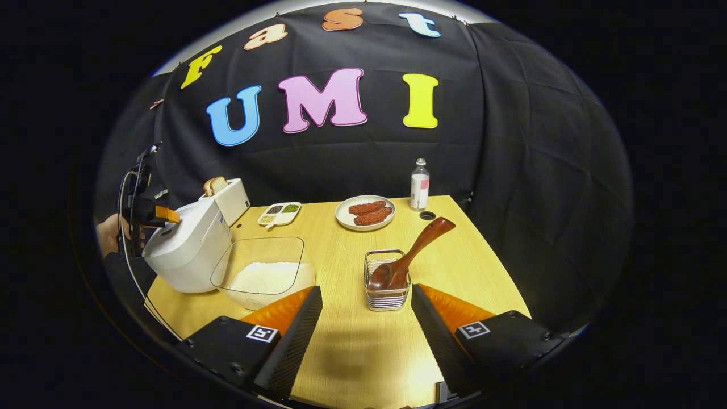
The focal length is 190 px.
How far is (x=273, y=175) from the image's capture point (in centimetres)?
76.4

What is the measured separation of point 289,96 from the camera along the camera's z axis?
1.915 feet

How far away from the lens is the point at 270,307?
95mm

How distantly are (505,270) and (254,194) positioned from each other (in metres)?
1.050

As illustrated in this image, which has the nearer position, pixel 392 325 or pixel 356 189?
pixel 392 325

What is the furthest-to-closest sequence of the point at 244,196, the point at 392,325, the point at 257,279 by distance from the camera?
the point at 244,196 > the point at 257,279 > the point at 392,325

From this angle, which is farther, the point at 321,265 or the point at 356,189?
the point at 356,189

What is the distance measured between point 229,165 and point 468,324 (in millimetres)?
1003

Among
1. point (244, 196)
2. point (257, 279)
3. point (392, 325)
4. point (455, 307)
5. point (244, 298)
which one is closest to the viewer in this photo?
point (455, 307)

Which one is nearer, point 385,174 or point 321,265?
point 321,265

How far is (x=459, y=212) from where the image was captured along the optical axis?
57.9cm

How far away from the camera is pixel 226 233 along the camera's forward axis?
0.443 metres

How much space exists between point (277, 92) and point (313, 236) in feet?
2.283

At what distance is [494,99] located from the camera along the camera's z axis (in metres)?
0.530

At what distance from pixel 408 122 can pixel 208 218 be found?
0.818 meters

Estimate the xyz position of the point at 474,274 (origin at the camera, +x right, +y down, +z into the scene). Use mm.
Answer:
(250, 168, 337)

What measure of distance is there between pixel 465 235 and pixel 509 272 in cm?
51.3

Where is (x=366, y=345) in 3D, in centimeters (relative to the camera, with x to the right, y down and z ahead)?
(0.3, 26.1, 22.7)

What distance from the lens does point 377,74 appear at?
559 millimetres

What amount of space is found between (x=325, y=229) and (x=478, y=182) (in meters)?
0.791

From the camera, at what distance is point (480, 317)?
2.81 inches

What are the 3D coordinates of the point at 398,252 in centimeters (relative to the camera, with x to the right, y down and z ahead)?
(6.3, 9.2, 33.1)

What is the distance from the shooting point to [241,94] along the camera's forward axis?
1.685ft
